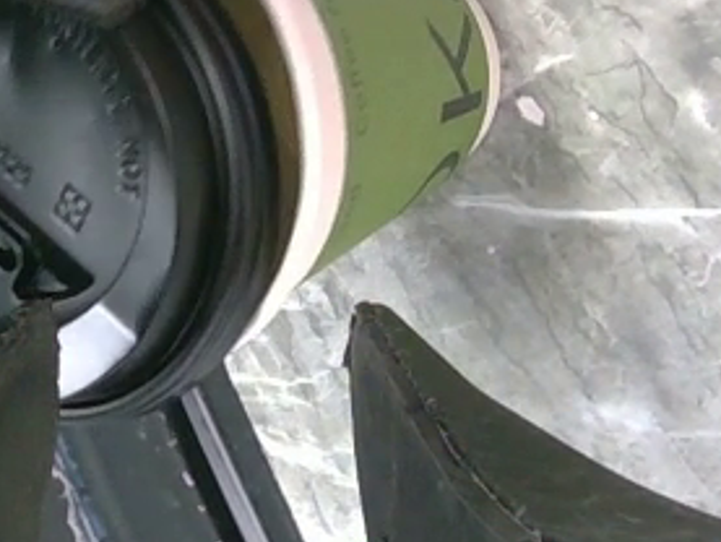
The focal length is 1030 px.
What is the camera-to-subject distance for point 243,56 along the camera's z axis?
0.511 feet

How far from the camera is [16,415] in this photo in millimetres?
120

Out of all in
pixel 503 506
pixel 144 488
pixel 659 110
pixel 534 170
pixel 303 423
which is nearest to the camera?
pixel 503 506

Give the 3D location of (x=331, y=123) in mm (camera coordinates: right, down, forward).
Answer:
(-5, -23, 162)

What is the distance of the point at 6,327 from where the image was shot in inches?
5.05

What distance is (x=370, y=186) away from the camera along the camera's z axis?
7.21 inches

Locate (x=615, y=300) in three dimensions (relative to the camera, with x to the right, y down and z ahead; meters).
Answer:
(0.061, 0.007, 0.257)

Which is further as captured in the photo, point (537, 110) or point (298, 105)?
point (537, 110)

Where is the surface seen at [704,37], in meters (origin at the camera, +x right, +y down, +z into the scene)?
(0.074, -0.051, 0.229)

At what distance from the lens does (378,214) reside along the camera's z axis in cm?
19.9

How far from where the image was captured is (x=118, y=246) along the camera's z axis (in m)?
0.157

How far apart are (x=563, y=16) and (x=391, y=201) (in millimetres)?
75

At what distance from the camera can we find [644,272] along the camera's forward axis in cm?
25.1

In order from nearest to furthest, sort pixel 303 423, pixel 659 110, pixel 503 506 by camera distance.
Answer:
pixel 503 506
pixel 659 110
pixel 303 423

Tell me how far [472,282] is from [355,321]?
127 millimetres

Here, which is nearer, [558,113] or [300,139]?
[300,139]

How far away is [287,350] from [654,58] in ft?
0.464

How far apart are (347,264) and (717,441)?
0.346 ft

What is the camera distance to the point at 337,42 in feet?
0.534

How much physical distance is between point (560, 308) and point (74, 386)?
0.139 m

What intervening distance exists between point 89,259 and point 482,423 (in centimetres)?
8.2

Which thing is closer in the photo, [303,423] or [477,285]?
[477,285]

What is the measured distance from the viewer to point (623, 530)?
0.244ft
